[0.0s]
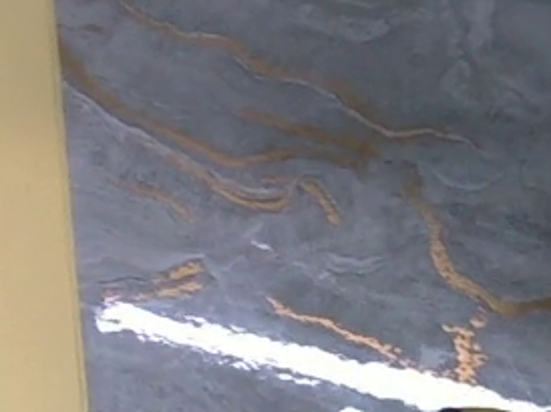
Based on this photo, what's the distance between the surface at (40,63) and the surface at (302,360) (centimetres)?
6.9 cm
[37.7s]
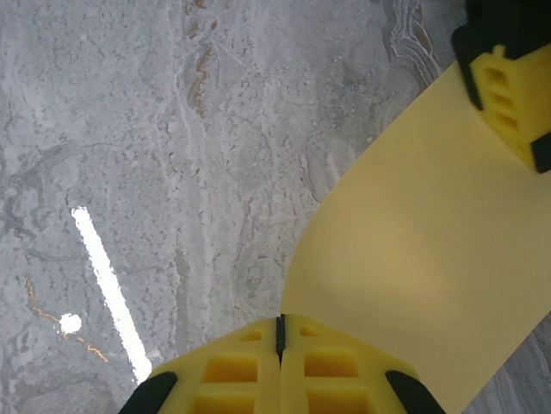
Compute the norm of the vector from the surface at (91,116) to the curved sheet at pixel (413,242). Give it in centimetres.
14.5 cm
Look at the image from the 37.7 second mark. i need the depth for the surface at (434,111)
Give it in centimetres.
14.1 cm
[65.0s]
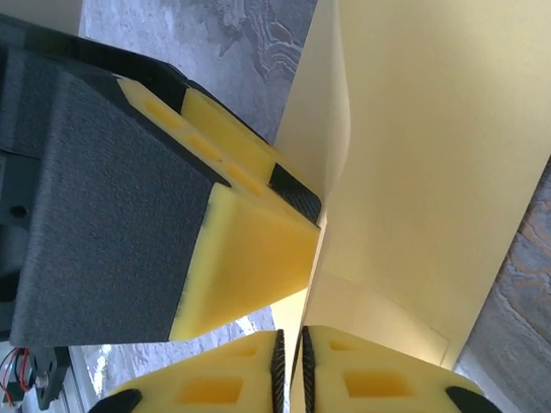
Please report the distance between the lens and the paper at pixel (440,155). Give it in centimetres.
10.7 cm
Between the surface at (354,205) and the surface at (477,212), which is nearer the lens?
the surface at (477,212)
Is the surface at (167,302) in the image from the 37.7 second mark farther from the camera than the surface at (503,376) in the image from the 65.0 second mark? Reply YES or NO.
YES
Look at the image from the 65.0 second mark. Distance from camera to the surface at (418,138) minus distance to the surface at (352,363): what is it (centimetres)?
4.0 cm
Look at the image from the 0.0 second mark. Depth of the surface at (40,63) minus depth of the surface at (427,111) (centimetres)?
2.1 cm
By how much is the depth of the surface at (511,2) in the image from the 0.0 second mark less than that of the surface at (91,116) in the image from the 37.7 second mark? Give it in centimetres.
3.7 cm
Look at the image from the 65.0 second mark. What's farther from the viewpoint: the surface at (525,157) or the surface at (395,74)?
the surface at (395,74)
